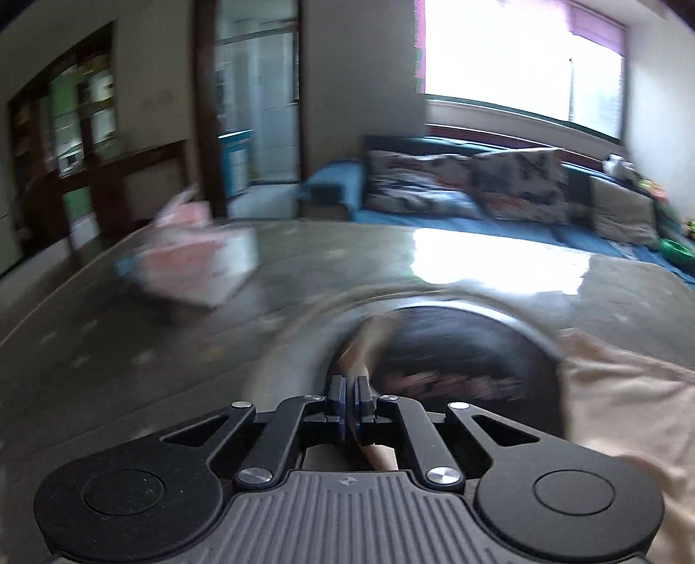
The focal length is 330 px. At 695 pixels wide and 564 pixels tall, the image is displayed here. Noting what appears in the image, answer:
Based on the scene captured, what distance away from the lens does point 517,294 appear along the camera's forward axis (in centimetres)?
35.7

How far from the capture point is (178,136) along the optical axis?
190.6 centimetres

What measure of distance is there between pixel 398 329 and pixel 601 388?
0.21m

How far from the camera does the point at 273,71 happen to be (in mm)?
3160

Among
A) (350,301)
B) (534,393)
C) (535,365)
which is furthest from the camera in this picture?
(350,301)

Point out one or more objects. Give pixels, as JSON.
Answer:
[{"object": "sweatshirt", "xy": [630, 417]}]

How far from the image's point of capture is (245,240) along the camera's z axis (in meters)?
0.35

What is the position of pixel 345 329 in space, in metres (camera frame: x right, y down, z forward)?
(-0.003, 0.023, 0.307)

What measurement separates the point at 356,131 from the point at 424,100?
0.48 meters

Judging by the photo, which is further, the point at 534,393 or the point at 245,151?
the point at 245,151

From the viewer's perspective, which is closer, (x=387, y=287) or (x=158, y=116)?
(x=387, y=287)

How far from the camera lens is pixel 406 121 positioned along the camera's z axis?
5.773 ft

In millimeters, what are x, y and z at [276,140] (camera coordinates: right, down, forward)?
(-931, -2128, 3700)

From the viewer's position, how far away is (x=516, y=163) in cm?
158.6

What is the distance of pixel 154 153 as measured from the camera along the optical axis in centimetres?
169.1

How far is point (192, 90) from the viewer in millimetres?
1704

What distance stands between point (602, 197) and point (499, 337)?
213.1 centimetres

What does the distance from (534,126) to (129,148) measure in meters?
3.35
